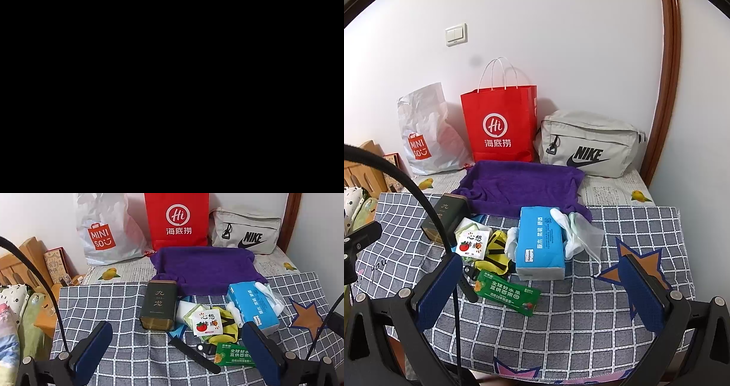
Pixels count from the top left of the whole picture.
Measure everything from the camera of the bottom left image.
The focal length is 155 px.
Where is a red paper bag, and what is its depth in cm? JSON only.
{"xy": [178, 214], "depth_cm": 52.0}
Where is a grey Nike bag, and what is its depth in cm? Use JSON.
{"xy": [247, 232], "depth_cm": 55.1}
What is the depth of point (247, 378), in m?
0.26
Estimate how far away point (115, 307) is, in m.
0.42
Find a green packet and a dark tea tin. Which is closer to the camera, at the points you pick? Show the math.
Green packet: pixel (233, 354), depth ≈ 29.6 cm
Dark tea tin: pixel (159, 305), depth ≈ 35.1 cm
Compare the depths: 29.6 < 35.1
Closer to the camera: green packet
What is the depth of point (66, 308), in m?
0.41
